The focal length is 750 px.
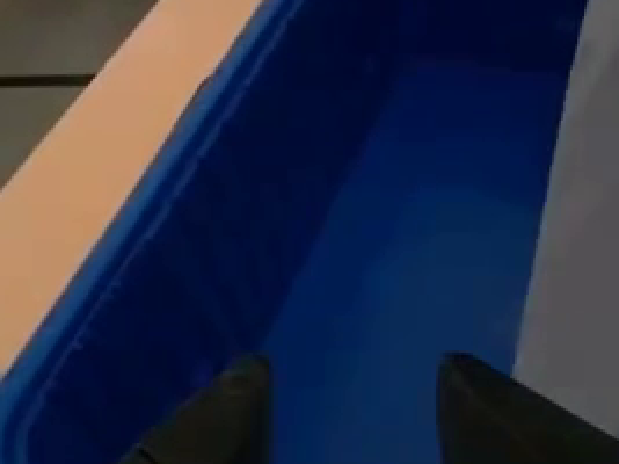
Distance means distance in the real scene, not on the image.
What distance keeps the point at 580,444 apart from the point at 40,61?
335.4 cm

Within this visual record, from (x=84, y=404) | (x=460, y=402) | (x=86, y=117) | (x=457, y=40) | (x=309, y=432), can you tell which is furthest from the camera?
(x=86, y=117)

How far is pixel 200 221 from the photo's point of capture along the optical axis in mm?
463

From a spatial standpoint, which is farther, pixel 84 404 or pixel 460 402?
pixel 84 404

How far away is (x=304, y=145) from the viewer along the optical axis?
576 millimetres

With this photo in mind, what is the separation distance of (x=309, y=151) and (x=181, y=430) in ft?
1.696

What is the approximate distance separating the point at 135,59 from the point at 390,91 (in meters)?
0.522

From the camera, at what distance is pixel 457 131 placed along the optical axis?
67.4 cm

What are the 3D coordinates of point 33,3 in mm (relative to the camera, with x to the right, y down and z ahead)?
(-1320, -1090, 3576)

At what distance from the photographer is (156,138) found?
94.9 centimetres

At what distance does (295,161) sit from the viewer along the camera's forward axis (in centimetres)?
56.9

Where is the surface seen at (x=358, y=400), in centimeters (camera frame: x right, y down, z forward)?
(3.5, 12.2, 54.0)

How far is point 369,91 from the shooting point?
0.671 meters

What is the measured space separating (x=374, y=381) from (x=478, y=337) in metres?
0.082

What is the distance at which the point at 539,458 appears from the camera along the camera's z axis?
0.073 meters

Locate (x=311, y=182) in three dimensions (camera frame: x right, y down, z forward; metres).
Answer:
(0.001, -0.039, 0.602)

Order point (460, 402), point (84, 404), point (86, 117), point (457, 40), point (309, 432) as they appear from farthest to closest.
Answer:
1. point (86, 117)
2. point (457, 40)
3. point (309, 432)
4. point (84, 404)
5. point (460, 402)

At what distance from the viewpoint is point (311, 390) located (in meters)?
0.553

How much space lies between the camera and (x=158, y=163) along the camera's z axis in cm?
44.5

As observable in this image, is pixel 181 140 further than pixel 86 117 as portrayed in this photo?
No

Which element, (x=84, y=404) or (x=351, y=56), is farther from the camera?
(x=351, y=56)

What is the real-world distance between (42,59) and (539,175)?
2.901 m

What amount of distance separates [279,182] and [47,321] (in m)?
0.213
